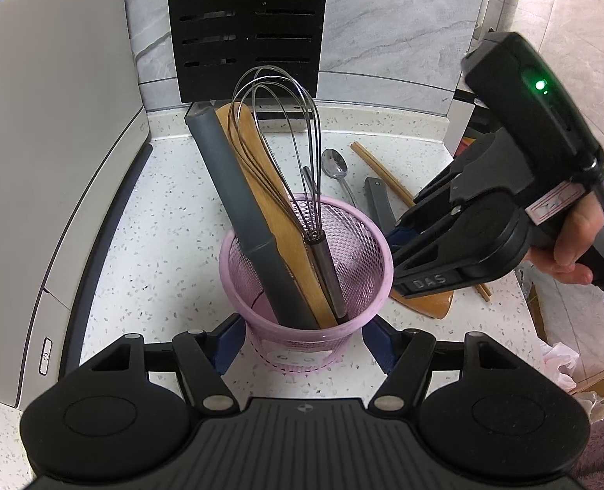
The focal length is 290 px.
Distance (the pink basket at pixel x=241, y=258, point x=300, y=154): 0.231 meters
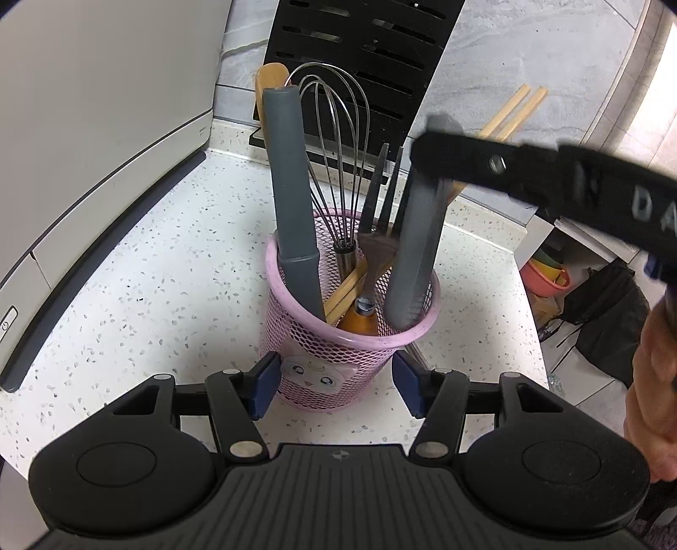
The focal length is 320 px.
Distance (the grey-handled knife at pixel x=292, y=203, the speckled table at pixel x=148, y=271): 0.176 meters
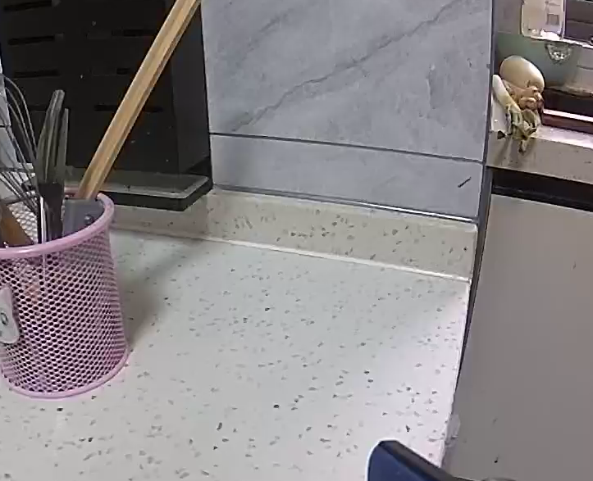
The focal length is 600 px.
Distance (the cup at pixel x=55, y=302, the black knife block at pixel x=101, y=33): 0.220 meters
